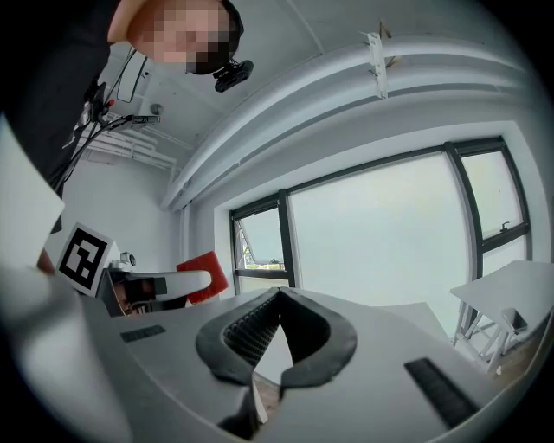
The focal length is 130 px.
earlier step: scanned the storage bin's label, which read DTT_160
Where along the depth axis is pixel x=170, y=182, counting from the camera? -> 171 centimetres
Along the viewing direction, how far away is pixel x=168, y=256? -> 175 centimetres
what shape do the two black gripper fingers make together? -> they curve out and meet at a point, making a rough diamond or teardrop loop.
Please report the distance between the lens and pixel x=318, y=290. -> 113 centimetres
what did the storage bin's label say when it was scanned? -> the bin's label read DTT_160.
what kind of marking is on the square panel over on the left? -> a black and white blocky marker pattern
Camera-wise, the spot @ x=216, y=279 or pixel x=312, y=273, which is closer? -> the spot @ x=216, y=279
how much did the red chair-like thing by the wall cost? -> can't tell from the photo
